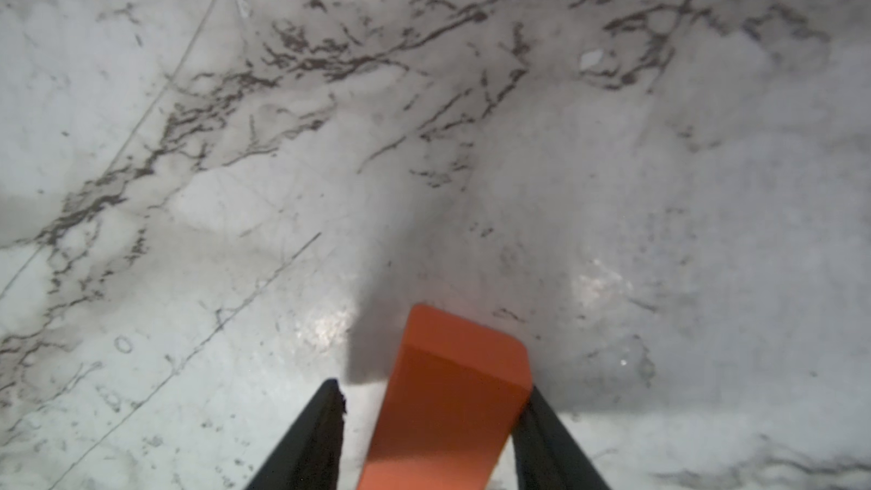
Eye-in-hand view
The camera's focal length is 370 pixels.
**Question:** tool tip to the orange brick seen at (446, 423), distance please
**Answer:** ~1.2cm

